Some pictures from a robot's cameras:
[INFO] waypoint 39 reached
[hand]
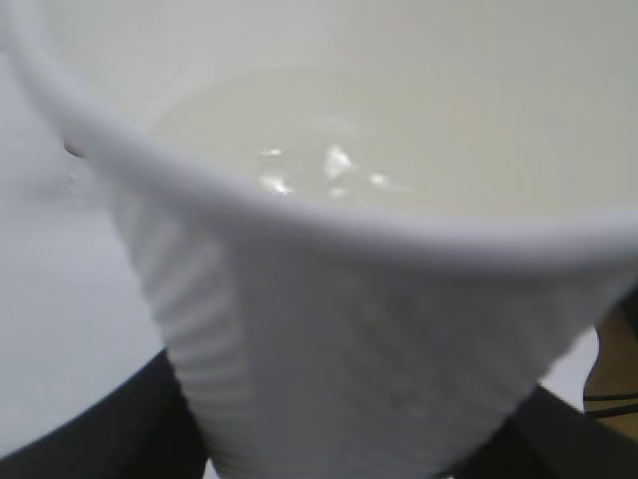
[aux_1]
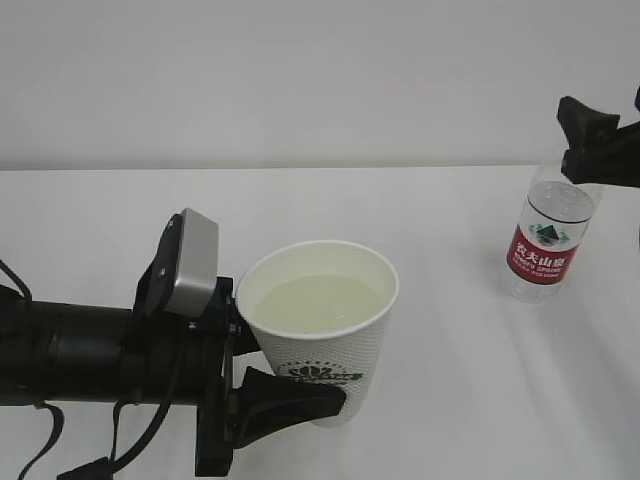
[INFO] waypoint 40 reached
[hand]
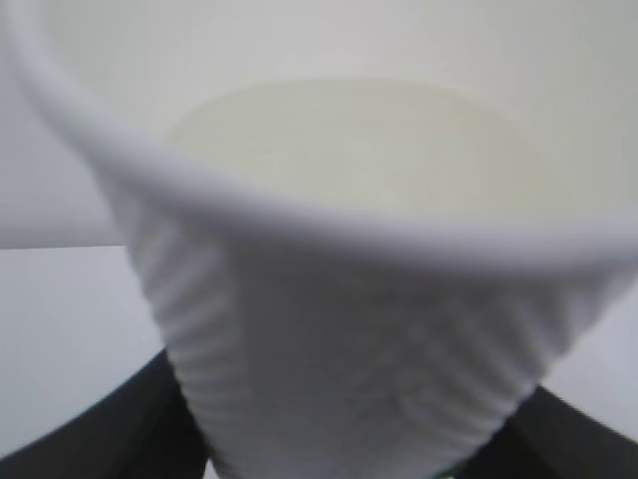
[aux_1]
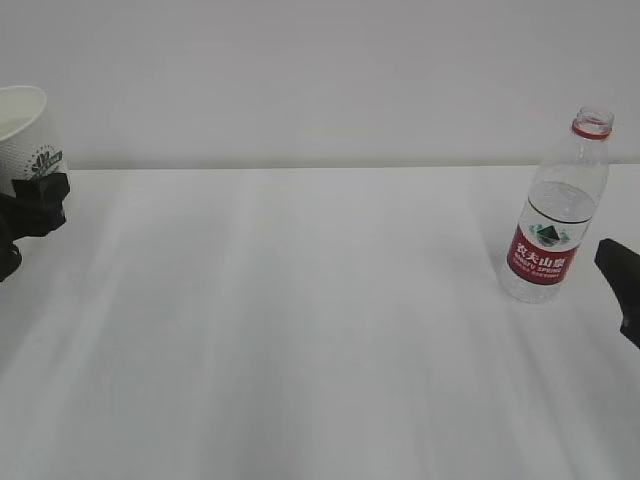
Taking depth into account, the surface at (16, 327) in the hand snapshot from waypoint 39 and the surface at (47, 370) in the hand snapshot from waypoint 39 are 0.04 meters apart.
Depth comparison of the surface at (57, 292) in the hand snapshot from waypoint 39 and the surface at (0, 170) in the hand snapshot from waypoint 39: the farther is the surface at (0, 170) in the hand snapshot from waypoint 39.
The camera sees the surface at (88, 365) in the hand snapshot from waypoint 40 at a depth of 0.26 meters.
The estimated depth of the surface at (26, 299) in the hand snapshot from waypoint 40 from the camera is 0.30 meters.
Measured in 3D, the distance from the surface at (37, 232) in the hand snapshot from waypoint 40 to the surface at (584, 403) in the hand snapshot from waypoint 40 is 0.37 meters.
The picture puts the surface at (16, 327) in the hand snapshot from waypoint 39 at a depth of 0.27 meters.
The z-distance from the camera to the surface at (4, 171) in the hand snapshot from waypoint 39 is 0.36 meters.
